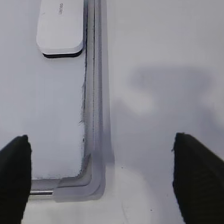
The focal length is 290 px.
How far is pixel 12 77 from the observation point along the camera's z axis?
14.95 inches

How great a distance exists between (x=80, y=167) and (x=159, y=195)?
0.281 feet

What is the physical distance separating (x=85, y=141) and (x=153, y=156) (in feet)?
0.25

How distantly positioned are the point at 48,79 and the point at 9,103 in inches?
2.21

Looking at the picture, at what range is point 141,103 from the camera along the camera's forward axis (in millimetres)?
365

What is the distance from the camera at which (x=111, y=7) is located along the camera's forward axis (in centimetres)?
45.9

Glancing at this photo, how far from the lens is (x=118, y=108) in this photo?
36.2 cm

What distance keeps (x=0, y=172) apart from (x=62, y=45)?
0.30m

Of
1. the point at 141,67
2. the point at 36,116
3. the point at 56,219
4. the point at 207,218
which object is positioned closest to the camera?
the point at 207,218

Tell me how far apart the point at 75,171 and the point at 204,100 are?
18.0 centimetres

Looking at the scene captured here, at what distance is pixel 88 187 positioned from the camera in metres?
0.30

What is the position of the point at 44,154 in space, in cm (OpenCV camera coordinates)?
(-7.4, 4.7, 32.1)

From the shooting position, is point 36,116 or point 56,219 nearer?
point 56,219

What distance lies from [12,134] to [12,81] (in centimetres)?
7.9

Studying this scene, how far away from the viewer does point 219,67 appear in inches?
15.37

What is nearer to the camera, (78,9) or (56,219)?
(56,219)

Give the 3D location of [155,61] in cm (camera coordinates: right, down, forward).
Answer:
(6.0, -7.0, 39.9)

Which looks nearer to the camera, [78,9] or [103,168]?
[103,168]

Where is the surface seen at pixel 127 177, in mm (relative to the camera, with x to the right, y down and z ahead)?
(16, 70, 319)

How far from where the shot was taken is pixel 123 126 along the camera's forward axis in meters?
0.35

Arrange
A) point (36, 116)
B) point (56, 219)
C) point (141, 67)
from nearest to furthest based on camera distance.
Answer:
point (56, 219) → point (36, 116) → point (141, 67)

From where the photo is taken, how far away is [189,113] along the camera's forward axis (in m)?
0.35

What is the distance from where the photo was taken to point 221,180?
86 mm
